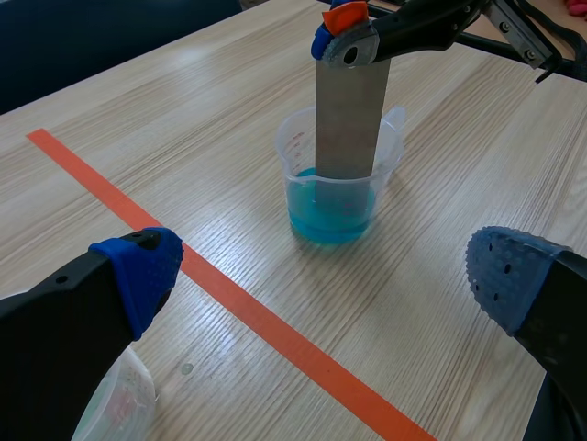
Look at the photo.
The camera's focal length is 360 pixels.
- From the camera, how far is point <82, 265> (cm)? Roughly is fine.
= 8
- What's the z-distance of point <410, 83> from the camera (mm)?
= 483
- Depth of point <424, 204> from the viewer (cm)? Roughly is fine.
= 34
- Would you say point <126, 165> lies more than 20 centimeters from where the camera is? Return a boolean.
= true
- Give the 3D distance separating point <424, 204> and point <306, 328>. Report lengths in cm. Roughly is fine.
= 17
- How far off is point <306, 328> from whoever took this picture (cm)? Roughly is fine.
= 26
